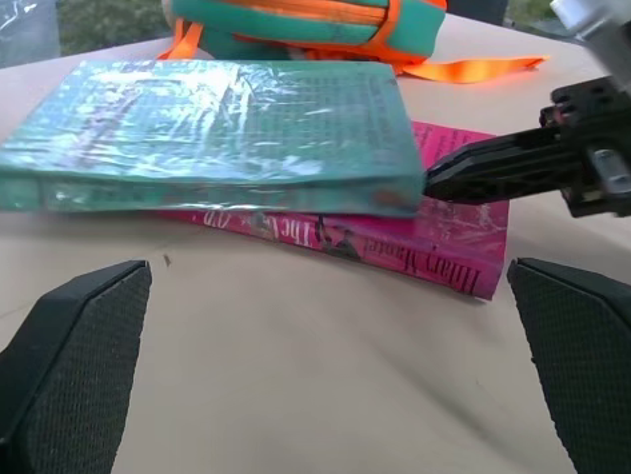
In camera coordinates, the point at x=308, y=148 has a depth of 303 mm.
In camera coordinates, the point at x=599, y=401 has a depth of 77 mm.
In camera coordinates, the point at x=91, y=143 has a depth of 294 mm.
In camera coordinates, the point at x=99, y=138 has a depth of 301 mm.
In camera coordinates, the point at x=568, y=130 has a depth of 243 mm.
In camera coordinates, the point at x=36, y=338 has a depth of 65 mm.
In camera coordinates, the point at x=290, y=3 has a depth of 438 mm.
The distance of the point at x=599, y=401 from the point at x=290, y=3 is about 427 mm.
